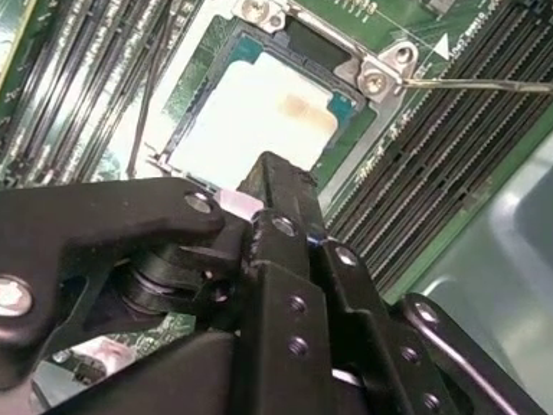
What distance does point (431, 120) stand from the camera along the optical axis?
204 millimetres

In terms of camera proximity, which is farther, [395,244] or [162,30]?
[395,244]

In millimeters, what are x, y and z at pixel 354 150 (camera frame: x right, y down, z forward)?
(28, -21, 212)

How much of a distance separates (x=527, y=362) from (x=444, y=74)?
0.098 metres

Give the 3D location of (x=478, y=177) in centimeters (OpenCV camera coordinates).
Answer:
(7.4, -1.1, 21.6)

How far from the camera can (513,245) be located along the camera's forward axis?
0.208 m

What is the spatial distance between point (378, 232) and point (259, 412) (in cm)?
16.7

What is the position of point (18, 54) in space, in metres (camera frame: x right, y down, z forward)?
(-0.075, -0.044, 0.160)

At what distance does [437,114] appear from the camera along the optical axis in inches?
8.02

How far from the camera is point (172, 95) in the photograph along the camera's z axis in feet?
0.647

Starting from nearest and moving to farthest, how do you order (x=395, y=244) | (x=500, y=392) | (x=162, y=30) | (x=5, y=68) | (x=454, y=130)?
(x=500, y=392)
(x=5, y=68)
(x=162, y=30)
(x=454, y=130)
(x=395, y=244)

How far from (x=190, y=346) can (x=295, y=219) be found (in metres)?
0.060

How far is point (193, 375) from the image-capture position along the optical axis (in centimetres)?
7.6

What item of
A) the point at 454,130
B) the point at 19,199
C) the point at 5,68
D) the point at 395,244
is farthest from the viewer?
the point at 395,244

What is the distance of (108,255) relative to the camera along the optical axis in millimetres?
92

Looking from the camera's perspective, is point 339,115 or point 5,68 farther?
point 339,115

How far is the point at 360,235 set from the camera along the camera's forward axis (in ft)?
0.745

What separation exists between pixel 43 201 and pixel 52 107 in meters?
0.122

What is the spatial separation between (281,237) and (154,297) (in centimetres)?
2.9

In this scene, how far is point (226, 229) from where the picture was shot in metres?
0.119

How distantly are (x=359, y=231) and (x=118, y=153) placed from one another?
0.097 meters

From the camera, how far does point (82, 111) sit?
0.646 ft

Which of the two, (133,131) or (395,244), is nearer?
(133,131)
